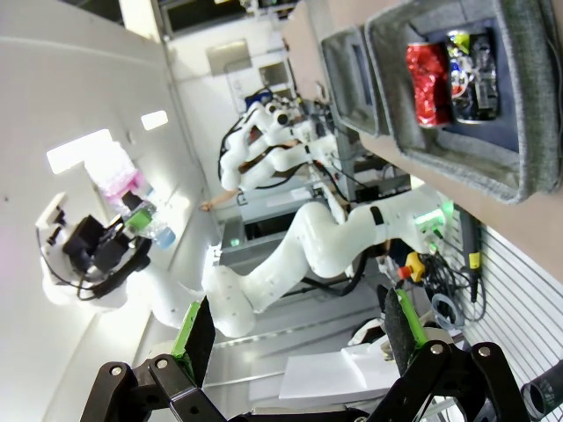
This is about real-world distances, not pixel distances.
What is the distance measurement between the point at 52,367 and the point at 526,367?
204.7cm

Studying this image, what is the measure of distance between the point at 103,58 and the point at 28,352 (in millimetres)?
2795

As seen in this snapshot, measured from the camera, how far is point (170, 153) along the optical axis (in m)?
4.118

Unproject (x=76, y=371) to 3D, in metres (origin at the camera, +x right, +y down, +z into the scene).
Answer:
(-1.218, 0.923, 1.516)

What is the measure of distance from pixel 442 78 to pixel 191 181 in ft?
15.366

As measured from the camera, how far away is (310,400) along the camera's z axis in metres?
0.849

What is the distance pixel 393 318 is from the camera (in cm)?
12.5

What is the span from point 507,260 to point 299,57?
1.723 metres

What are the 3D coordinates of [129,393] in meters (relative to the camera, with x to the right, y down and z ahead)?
(-0.049, 0.058, 0.088)

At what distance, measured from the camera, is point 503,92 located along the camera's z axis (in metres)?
0.282

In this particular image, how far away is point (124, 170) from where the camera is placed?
36.8 centimetres

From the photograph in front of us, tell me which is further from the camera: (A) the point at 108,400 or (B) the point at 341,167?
(B) the point at 341,167

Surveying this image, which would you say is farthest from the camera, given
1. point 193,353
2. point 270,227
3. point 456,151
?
point 270,227

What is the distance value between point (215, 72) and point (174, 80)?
728 millimetres

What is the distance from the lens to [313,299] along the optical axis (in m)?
4.464

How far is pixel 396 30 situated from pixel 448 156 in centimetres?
20.7

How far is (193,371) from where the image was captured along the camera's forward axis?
115mm

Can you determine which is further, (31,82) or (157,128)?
(157,128)

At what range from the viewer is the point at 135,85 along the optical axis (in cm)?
337.7

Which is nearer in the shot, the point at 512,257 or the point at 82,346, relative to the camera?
the point at 512,257

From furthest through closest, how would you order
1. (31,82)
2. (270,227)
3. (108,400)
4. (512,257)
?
(270,227), (31,82), (512,257), (108,400)

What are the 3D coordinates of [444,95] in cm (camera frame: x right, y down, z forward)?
(23.5, -17.5, 39.2)

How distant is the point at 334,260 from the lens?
771 millimetres
